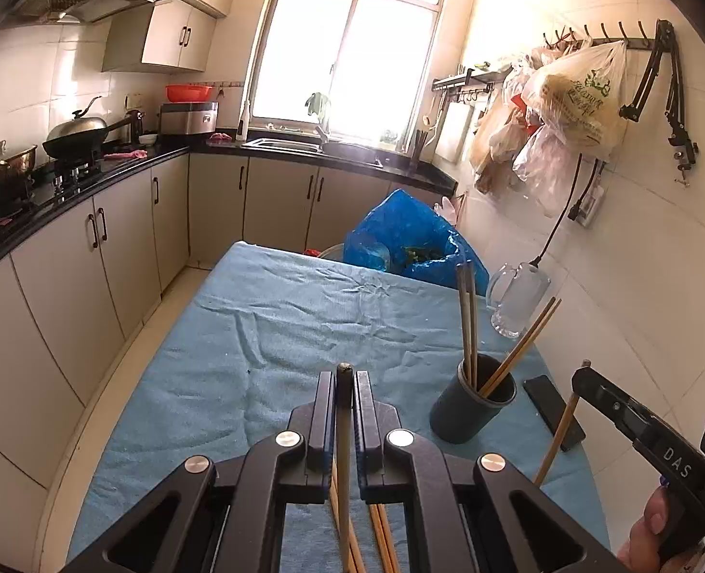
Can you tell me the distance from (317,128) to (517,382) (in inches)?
67.83

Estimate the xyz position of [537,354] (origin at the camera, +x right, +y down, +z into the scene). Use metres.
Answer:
(0.410, 0.145, 0.551)

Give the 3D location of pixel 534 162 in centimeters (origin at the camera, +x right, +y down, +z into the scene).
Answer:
(49.4, -34.5, 64.5)

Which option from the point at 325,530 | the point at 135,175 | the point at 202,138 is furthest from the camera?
the point at 202,138

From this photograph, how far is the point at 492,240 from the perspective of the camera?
1042mm

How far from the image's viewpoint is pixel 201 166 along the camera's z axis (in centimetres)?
136.1

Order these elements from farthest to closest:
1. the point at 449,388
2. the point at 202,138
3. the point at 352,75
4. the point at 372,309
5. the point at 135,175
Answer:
the point at 352,75 > the point at 202,138 > the point at 135,175 > the point at 372,309 > the point at 449,388

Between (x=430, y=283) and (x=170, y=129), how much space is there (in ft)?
4.963

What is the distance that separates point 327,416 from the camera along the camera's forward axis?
0.290 ft

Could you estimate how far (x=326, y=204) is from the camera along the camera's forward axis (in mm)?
1518

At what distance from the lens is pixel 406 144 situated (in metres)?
1.875

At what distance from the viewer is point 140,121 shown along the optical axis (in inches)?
46.53

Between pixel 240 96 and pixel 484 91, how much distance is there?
151.5cm

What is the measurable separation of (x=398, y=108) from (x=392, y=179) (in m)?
0.770

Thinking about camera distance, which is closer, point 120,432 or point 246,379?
point 120,432

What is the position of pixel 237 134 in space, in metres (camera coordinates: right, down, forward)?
(-0.703, -0.956, 1.566)

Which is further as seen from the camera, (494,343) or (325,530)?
(494,343)

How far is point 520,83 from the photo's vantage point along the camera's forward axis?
0.633 metres

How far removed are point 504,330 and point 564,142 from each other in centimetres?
50.0

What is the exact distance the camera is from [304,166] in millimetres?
1406

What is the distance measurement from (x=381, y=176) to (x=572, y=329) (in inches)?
45.78

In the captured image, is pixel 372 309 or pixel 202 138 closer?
pixel 372 309

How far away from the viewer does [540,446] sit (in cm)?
35.0
